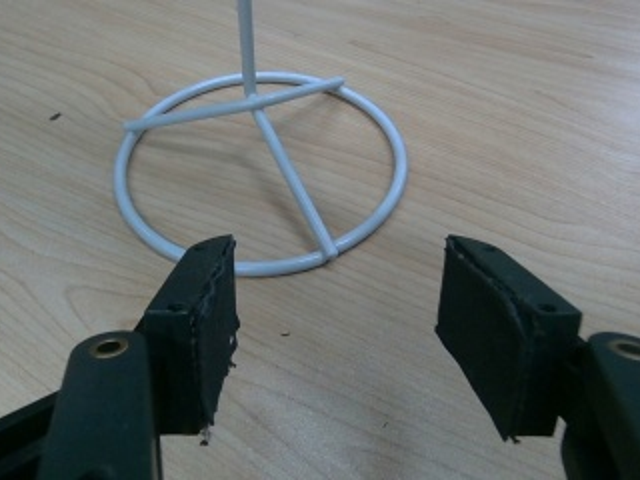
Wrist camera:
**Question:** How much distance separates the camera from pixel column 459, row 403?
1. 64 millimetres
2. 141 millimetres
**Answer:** 2

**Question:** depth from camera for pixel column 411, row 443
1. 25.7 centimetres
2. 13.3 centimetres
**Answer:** 2

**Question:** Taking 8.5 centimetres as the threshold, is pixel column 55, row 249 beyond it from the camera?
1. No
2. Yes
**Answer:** 2

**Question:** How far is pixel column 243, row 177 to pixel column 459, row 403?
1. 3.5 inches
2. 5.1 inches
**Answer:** 2

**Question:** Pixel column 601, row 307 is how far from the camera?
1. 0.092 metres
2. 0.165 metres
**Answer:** 2

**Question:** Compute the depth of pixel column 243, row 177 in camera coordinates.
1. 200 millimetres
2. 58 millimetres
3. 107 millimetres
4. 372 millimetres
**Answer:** 1

